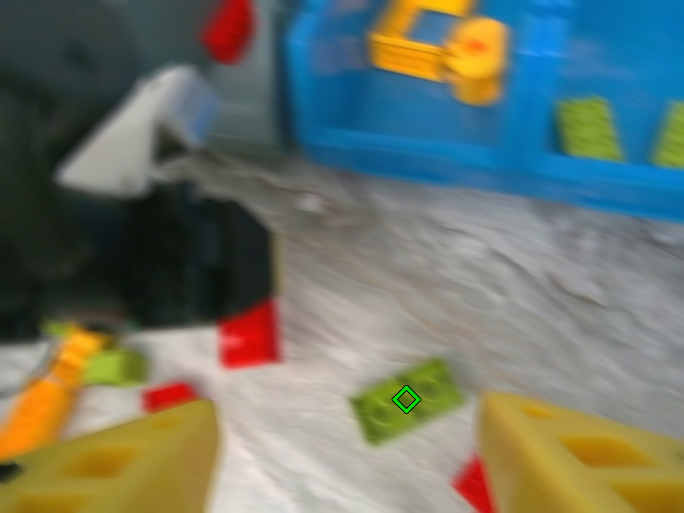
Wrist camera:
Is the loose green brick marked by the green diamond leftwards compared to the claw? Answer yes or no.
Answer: no
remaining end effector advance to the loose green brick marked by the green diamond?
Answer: 12.3 centimeters
